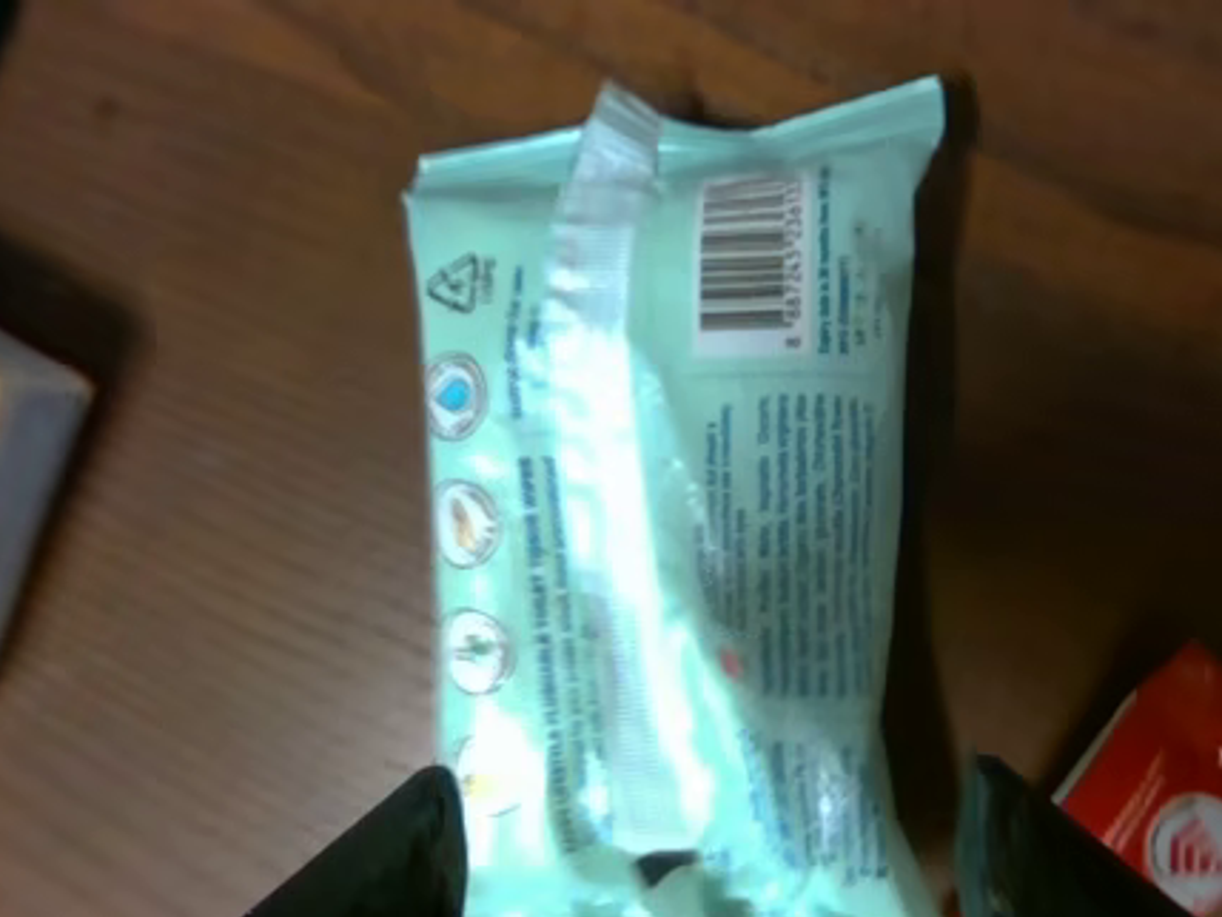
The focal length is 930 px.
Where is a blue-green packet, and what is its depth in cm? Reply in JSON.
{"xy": [662, 260], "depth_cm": 12.7}
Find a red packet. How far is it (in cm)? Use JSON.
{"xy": [1194, 787], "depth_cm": 12.3}
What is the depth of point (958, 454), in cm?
14.6
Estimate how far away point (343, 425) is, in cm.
16.8
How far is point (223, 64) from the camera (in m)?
0.171
